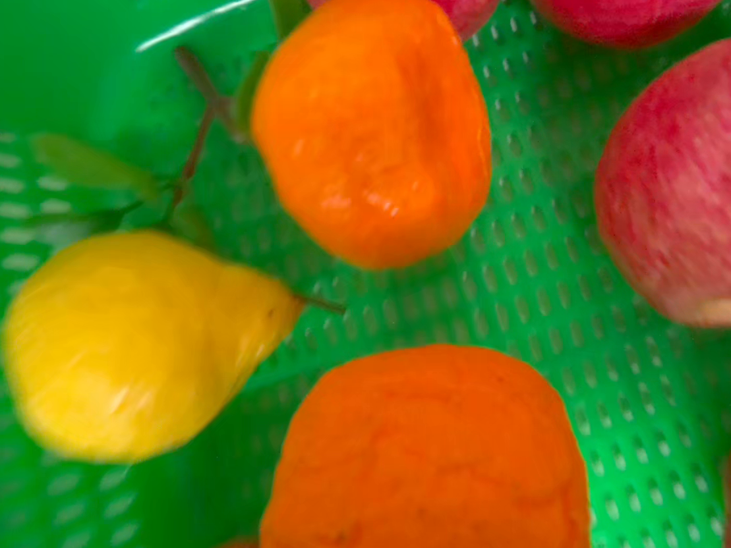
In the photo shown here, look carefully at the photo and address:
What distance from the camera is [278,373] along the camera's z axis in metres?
0.145

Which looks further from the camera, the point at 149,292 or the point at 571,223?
the point at 571,223

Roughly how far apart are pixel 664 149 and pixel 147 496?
0.535ft

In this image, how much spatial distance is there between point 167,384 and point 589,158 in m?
0.130

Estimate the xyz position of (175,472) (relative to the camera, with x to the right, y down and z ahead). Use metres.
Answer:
(-0.059, 0.059, 0.146)

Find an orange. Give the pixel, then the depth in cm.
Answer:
(423, 524), 6.1 cm

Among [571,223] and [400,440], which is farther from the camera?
[571,223]

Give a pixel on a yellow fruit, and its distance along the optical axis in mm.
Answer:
(128, 346), 104 mm

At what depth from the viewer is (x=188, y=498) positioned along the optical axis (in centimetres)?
14.5

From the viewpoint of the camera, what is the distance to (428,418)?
0.225ft

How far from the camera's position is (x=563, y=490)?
0.063 metres

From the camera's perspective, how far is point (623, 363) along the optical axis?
12.2 centimetres

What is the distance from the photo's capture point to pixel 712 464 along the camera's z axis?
11.3 centimetres

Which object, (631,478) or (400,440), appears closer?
(400,440)

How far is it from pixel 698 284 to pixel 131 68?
0.183 m

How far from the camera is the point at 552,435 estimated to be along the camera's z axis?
67 millimetres

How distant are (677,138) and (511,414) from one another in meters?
0.066

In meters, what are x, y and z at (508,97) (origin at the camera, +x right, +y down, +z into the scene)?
(0.047, -0.053, 0.139)

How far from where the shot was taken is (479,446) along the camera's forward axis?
0.065 m
